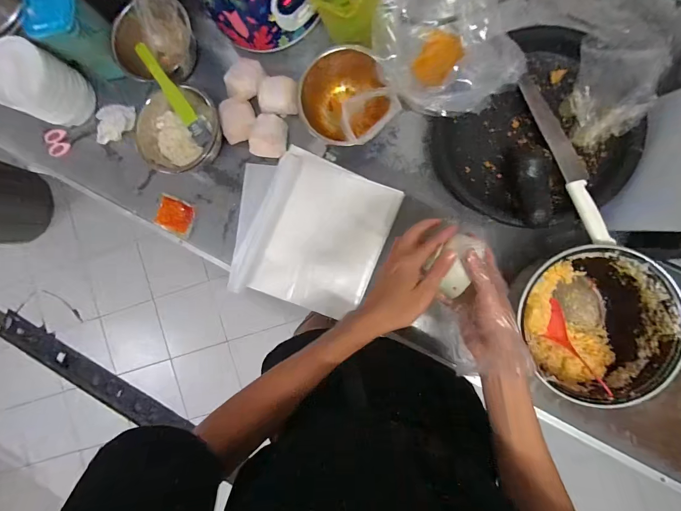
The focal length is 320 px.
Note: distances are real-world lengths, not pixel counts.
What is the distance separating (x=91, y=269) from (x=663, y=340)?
80.00 inches

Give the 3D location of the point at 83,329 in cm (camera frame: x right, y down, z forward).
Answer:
(-126.4, 36.1, 158.0)

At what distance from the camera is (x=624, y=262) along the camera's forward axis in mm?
497

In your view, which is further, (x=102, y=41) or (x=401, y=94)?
(x=102, y=41)

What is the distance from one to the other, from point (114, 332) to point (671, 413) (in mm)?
1951

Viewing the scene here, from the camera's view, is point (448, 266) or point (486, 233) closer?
point (448, 266)

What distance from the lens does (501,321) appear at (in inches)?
14.89

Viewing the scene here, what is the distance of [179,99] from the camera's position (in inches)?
24.07

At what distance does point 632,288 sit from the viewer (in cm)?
53.8

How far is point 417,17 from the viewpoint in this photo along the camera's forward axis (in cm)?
62.8

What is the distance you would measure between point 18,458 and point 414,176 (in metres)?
2.786

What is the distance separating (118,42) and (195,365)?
1.337m

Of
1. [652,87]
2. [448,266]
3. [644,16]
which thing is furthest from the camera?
[644,16]

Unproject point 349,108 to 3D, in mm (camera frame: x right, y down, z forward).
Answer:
(15, -247, 540)

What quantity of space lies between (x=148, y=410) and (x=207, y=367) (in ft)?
1.216

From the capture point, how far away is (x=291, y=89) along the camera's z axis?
0.618 meters

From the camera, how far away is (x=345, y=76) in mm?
586

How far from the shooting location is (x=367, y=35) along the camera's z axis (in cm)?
54.2

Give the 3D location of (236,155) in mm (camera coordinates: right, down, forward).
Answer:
(-217, -209, 670)

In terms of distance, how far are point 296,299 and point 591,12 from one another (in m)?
0.785

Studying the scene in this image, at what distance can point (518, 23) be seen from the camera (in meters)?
0.592

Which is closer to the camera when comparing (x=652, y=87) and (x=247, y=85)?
(x=652, y=87)

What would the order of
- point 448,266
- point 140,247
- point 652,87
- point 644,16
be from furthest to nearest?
point 140,247 > point 644,16 > point 652,87 > point 448,266
